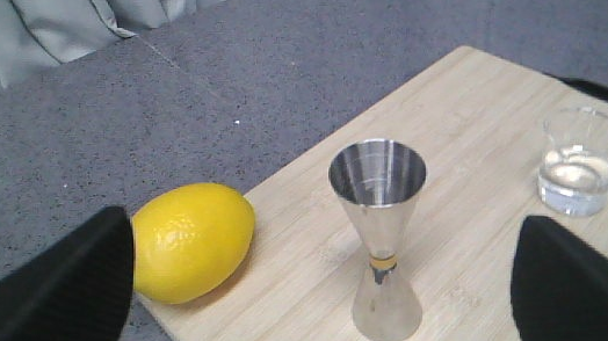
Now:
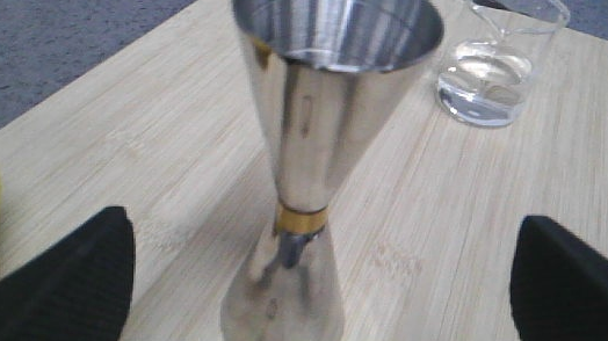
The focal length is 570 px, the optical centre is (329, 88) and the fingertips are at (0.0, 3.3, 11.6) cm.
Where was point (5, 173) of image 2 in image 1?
[260, 209]
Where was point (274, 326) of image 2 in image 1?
[374, 315]
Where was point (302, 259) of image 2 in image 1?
[383, 282]
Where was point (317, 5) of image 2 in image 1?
[374, 158]
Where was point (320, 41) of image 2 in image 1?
[378, 175]
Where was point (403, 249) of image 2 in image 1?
[471, 290]
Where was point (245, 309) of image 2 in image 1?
[360, 302]
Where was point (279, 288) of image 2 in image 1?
[374, 295]
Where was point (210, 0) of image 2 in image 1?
[391, 100]
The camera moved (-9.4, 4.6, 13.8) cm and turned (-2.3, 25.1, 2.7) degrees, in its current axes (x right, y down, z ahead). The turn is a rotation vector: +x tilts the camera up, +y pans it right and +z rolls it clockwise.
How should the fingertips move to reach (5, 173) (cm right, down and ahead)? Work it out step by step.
In image 1: (260, 209)
Lens distortion: small
Without the rotation = (260, 209) rotated by (2.3, -25.1, -2.7) degrees = (-18, 213)
Disparity in y = 213 - 173 = 40 px
Pixels from centre = 213 - 88 = 125 px
Depth = (focal length * move down - pixels from centre * move ahead) / disparity = (570 * 4.6 - 125 * 13.8) / 40 = (2622 - 1725) / 40 = 897 / 40 = 22.4 cm
Right of the camera ≈ -12.5 cm
Down from the camera ≈ 3.3 cm
Offset = (right, down, depth) - fingertips = (-12.5, 3.3, 22.4) - (0.0, 3.3, 11.6) = (-12.5, 0.0, 10.8) cm
Is that point where the fingertips would close? no
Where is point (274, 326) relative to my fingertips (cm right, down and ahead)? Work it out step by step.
In image 1: (374, 315)
Lens distortion: small
Without the rotation = (374, 315) rotated by (2.3, -25.1, -2.7) degrees = (127, 305)
Disparity in x = 127 - 274 = -147 px
Pixels from centre = 127 - 329 = -202 px
Depth = (focal length * move right - pixels from centre * move ahead) / disparity = (570 * (-9.4) - (-202) * 13.8) / (-147) = (-5358 - (-2787.6)) / (-147) = -2570.4 / (-147) = 17.5 cm
Right of the camera = (x - centre x) * depth / focal length = (274 - 329) * 17.5 / 570 = -1.7 cm
Down from the camera = (y - centre y) * depth / focal length = (326 - 88) * 17.5 / 570 = 7.3 cm
Offset = (right, down, depth) - fingertips = (-1.7, 7.3, 17.5) - (0.0, 3.3, 11.6) = (-1.7, 4.0, 5.9) cm
Is that point where the fingertips would close? no
